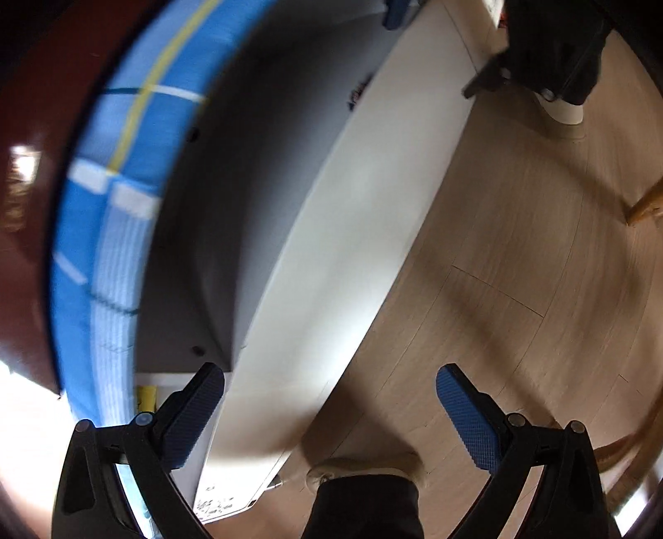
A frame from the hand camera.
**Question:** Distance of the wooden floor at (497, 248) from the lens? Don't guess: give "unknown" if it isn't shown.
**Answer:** Roughly 12.0 inches.

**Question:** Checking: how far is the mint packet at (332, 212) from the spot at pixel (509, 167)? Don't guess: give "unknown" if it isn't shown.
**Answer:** unknown

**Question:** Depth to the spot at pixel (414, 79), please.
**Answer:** Maybe 6.8 inches.

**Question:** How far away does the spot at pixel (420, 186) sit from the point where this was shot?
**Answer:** I'd say 9.9 inches.

